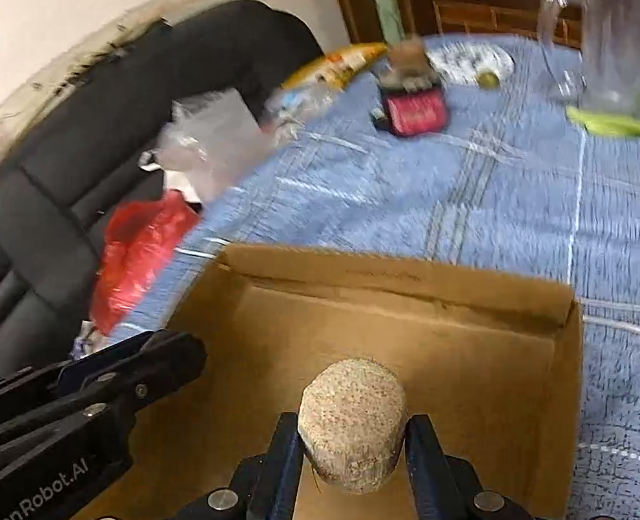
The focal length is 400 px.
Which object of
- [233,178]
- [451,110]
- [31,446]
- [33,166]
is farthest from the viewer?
[33,166]

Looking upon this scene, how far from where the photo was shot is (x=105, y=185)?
2.834 feet

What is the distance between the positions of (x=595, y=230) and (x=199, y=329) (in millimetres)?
257

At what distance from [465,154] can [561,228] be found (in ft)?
0.33

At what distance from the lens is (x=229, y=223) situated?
0.31m

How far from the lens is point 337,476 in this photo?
94 millimetres

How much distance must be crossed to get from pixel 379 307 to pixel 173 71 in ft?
3.26

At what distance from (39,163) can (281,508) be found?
102.3 cm

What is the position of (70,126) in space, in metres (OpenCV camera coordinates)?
(-0.626, -0.359, 0.816)

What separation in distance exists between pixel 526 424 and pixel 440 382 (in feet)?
0.15

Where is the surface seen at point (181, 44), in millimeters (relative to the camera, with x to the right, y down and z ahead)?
(-384, -605, 931)

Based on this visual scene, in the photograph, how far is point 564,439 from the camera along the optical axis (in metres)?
0.12

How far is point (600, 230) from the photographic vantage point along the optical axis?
0.21 meters

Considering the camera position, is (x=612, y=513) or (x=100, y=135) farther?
(x=100, y=135)

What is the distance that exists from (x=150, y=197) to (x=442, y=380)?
35.23 inches

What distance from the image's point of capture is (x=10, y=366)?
2.390 ft

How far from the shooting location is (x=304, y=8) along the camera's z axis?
1268 millimetres

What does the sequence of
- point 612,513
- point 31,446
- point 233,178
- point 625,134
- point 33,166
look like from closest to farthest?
point 31,446, point 612,513, point 625,134, point 233,178, point 33,166

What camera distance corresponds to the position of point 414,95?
1.013 feet

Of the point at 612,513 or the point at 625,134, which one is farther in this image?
the point at 625,134

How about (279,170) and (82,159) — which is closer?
(279,170)

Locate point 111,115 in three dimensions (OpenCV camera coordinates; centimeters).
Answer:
(-52.7, -38.3, 86.2)

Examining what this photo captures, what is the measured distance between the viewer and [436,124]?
325 mm
